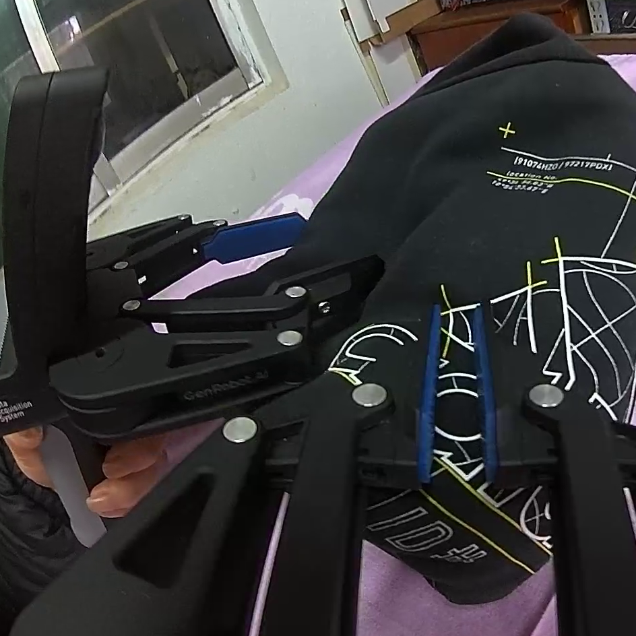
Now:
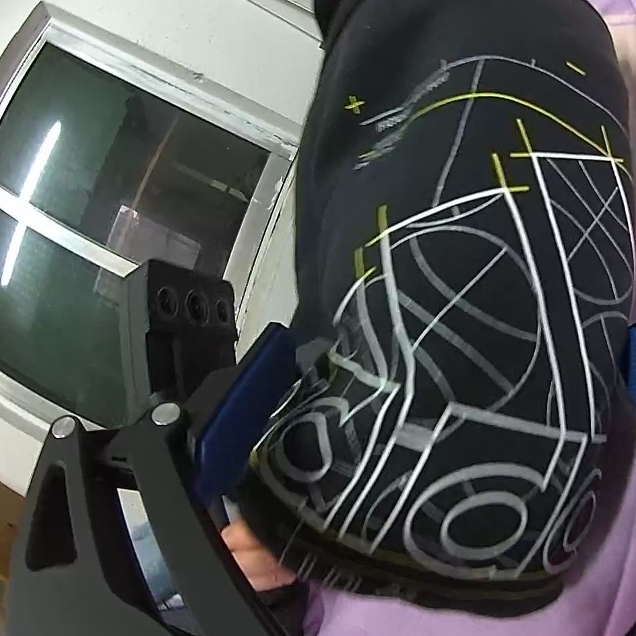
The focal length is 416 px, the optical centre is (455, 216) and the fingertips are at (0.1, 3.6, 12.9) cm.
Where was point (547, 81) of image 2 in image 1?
out of view
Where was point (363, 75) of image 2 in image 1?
[529, 114]
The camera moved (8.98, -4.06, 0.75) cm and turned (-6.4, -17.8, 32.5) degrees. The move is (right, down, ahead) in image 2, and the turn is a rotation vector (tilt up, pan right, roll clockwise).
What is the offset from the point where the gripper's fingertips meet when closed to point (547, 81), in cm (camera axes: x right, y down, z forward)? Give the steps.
In image 1: out of view, so can't triangulate
Depth ≈ 13.4 cm
Right of the camera ≈ 3.1 cm
Down from the camera ≈ -4.6 cm
Offset = (right, down, depth) − fingertips = (3.1, -4.6, 13.4) − (0.1, 3.6, 12.9) = (3.0, -8.2, 0.5) cm
If I closed now, would that point be between the fingertips? no
